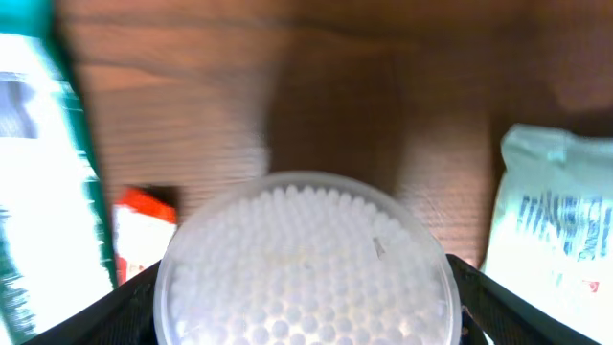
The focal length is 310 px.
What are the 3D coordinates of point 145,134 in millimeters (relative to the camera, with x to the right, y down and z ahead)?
(-77, -18, 151)

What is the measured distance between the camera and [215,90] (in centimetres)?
13.7

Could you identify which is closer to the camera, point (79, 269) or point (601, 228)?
point (601, 228)

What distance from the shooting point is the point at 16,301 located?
18.5 centimetres

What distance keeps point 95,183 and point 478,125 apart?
0.182 meters

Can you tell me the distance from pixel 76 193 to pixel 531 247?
0.202m

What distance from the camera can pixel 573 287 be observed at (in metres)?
0.103

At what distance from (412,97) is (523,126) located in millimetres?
44

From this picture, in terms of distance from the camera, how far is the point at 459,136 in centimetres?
12.5

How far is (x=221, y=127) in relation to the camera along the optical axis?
5.60 inches

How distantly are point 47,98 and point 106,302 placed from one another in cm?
12.1

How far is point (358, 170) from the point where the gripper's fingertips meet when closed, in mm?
60

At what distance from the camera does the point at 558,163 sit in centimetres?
10.1

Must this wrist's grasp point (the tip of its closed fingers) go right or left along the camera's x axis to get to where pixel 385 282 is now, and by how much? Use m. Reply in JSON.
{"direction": "right", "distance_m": 0.018}

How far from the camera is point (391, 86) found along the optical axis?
0.123 meters

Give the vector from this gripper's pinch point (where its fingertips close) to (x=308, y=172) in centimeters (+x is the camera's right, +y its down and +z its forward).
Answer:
(0.3, -3.4, 4.7)

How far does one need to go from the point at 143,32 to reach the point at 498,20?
14.1 centimetres

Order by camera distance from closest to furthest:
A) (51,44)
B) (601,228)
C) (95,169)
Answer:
(601,228) < (51,44) < (95,169)

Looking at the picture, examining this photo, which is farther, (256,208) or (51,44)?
(51,44)

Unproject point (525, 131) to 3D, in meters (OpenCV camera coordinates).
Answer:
(0.073, -0.013, 0.101)

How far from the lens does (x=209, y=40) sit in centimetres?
13.0

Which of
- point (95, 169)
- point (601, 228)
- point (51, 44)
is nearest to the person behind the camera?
point (601, 228)

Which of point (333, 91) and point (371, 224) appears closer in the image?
point (371, 224)

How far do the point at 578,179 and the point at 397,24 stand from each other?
80 millimetres

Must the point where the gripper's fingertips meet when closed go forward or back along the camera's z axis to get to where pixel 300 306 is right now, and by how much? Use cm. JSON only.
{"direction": "back", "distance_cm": 2.7}

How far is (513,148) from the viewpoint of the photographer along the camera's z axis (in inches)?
4.02

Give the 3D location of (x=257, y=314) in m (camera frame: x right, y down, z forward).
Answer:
(-0.010, 0.031, 0.067)
